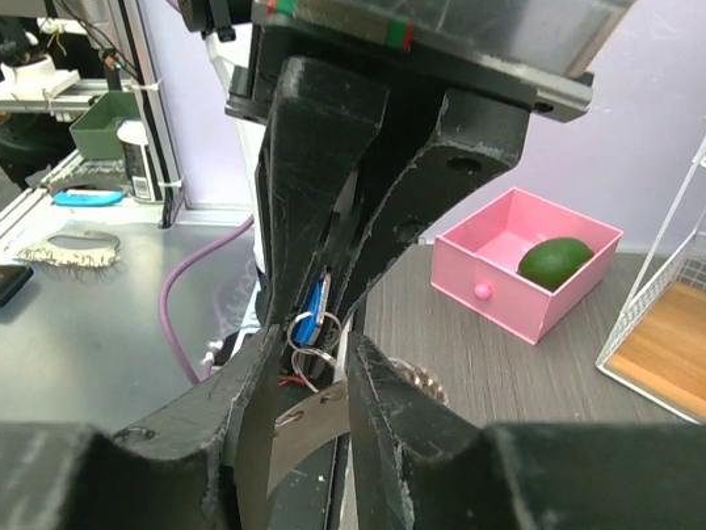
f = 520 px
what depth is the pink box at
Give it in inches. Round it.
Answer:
22
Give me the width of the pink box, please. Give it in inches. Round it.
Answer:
6
